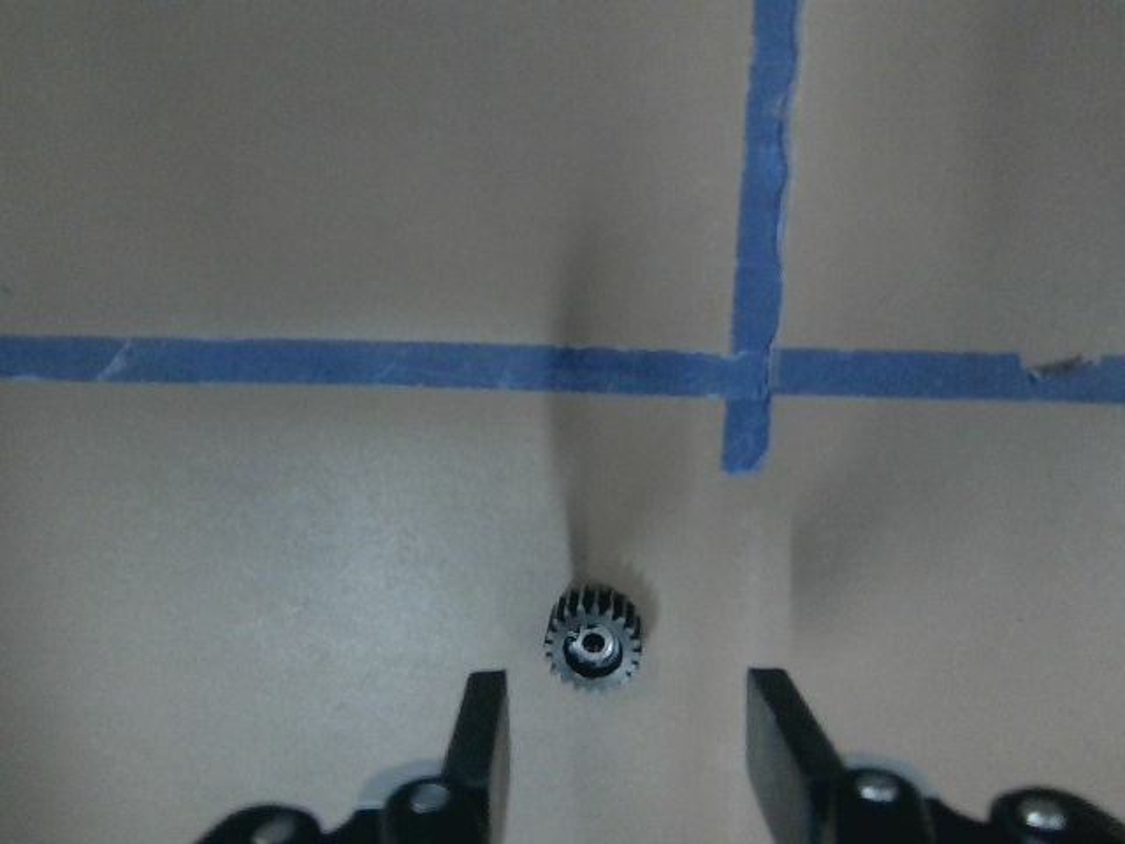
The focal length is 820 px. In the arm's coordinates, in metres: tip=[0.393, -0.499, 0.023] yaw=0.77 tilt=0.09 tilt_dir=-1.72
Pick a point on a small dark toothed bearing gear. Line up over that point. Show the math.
Small dark toothed bearing gear: at (591, 642)
Spot straight below the gripper: (626, 660)
Gap right in the picture ≈ -0.008 m
Gap up in the picture ≈ 0.003 m
Picture right, in the arm's axes = (cos(yaw), sin(yaw)) = (cos(0.77), sin(0.77)) = (0.718, 0.696)
Picture up, in the arm's axes = (-sin(yaw), cos(yaw)) = (-0.696, 0.718)
Move = gap right × picture right + gap up × picture up = -0.008 × (0.718, 0.696) + 0.003 × (-0.696, 0.718) = (-0.008, -0.003) m
Goal = tip + move = (0.393, -0.499) + (-0.008, -0.003) = (0.385, -0.502) m
Distance to move = √((-0.008)² + (-0.003)²) = 0.009 m
Lined up before moving (within 0.02 m)? 0.009 < 0.02, so yes
